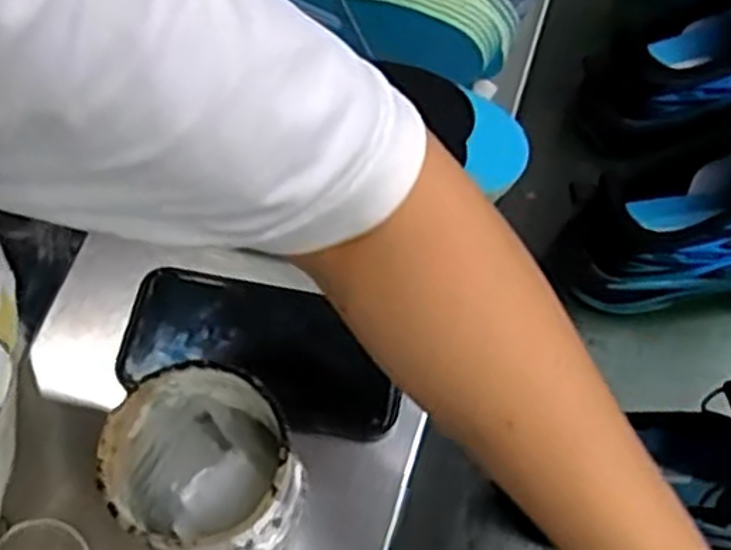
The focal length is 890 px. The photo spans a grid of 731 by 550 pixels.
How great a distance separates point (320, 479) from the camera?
0.63 meters

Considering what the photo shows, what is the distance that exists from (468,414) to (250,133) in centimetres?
11.9

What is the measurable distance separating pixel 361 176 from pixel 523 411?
0.09 metres

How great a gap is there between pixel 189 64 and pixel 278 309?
304 mm

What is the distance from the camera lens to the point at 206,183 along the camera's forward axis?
0.818 ft

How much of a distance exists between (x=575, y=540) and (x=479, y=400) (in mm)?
57

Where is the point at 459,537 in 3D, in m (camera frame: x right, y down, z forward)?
(0.053, 0.149, 0.504)

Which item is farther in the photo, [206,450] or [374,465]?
[374,465]

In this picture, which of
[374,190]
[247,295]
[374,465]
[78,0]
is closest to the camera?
[78,0]

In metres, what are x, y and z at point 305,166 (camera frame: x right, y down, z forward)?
(-0.017, -0.031, 0.257)

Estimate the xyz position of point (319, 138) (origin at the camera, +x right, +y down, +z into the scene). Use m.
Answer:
(-0.013, -0.039, 0.254)

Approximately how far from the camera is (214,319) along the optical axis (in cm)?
51.8

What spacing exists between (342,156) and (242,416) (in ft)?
0.73

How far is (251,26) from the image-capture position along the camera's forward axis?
24.9 centimetres

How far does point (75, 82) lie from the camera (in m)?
0.21

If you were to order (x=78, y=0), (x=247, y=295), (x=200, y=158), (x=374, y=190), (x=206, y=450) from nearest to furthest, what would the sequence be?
(x=78, y=0) → (x=200, y=158) → (x=374, y=190) → (x=206, y=450) → (x=247, y=295)

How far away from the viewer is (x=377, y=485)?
626mm

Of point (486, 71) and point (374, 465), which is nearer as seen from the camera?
point (486, 71)

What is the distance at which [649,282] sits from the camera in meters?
0.53

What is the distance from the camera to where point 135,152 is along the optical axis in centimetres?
23.4

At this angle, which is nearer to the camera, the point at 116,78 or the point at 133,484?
the point at 116,78

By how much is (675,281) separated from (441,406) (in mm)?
281

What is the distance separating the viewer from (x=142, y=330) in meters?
0.52
